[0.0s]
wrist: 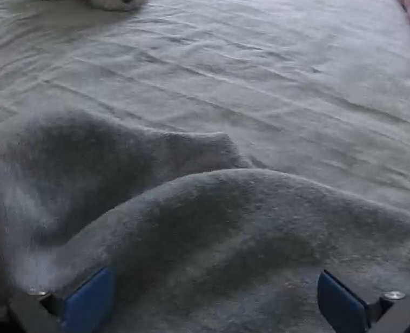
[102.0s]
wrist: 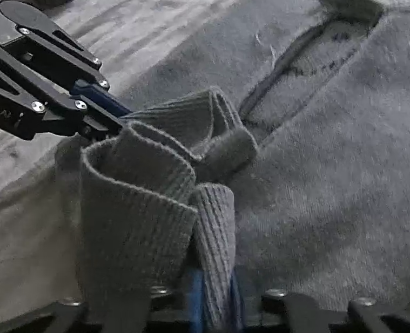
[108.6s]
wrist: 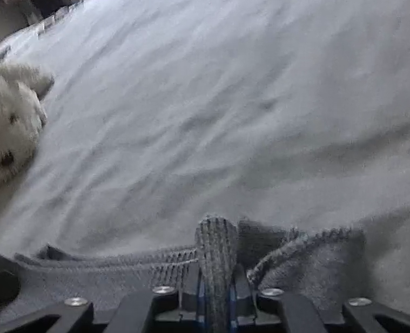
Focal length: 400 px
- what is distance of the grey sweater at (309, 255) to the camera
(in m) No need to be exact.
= 0.15
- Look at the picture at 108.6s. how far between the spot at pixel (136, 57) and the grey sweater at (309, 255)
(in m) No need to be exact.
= 0.42
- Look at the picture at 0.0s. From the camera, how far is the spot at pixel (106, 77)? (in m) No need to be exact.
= 0.40
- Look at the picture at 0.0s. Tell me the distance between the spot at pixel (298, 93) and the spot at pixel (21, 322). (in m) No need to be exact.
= 0.40
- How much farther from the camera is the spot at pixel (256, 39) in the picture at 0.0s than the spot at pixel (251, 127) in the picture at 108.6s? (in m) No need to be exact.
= 0.28
